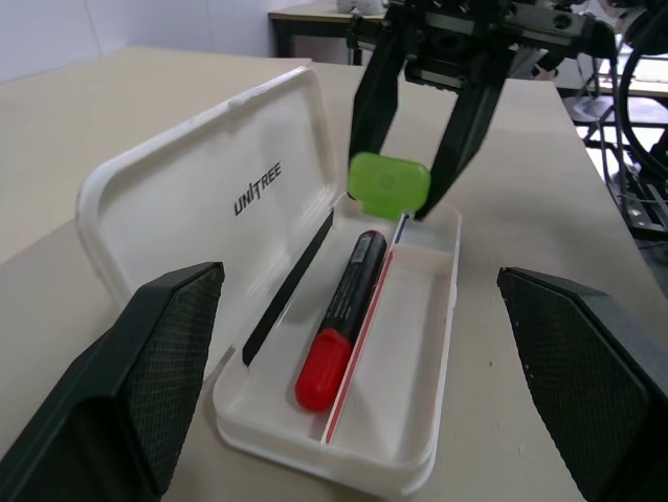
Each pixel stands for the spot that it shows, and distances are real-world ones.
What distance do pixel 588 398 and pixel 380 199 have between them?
0.11m

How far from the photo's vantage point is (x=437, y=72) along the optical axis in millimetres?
185

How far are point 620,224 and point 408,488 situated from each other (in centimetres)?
25.8

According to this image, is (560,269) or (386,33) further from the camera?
(560,269)

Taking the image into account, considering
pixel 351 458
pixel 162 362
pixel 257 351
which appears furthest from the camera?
pixel 257 351

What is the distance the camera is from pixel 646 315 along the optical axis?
21.4cm

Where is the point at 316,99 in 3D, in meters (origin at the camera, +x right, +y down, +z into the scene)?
(-0.011, -0.099, 0.269)

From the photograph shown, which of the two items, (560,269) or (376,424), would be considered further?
(560,269)

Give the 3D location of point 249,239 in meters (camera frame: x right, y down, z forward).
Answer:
(-0.042, -0.006, 0.208)

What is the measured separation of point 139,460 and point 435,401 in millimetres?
129

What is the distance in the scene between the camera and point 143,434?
0.06 m

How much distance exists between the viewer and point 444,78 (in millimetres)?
187

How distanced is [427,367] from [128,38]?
0.86 meters

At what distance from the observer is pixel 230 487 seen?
144 millimetres

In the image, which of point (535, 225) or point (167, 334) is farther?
point (535, 225)

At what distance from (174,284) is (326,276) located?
162mm

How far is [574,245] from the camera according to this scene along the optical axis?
10.61 inches

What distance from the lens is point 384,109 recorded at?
18.9cm

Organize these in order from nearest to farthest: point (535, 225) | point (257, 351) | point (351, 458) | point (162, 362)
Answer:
1. point (162, 362)
2. point (351, 458)
3. point (257, 351)
4. point (535, 225)

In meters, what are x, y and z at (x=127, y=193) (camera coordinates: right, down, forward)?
(-0.070, -0.019, 0.139)

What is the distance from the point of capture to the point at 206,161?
176 mm

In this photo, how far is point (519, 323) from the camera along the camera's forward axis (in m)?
0.09

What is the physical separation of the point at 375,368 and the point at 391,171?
0.09 meters
